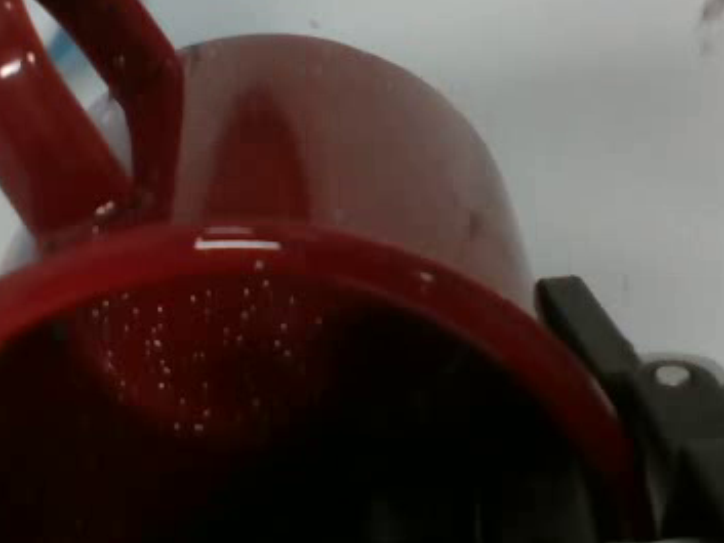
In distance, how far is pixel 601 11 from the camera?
336 millimetres

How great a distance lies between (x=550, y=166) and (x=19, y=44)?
0.233 metres

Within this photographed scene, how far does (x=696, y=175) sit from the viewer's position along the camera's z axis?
0.332m

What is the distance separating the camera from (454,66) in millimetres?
354

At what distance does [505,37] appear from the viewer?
347 millimetres

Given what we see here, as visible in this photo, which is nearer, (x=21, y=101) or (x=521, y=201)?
(x=21, y=101)

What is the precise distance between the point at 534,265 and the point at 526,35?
0.065 metres

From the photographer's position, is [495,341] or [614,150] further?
[614,150]

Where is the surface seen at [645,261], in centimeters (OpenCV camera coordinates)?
(7.7, -0.3, 34.1)

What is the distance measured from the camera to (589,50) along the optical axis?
33.8 cm

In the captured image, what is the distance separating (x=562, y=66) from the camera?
0.342m

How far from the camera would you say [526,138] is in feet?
1.144

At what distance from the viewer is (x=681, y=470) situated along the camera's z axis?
12.7 cm

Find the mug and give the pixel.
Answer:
(257,394)

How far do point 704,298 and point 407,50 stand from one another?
10.9 centimetres

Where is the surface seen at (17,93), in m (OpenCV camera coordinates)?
(-0.037, -0.019, 0.131)

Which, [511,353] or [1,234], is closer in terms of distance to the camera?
[511,353]

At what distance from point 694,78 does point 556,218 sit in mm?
53
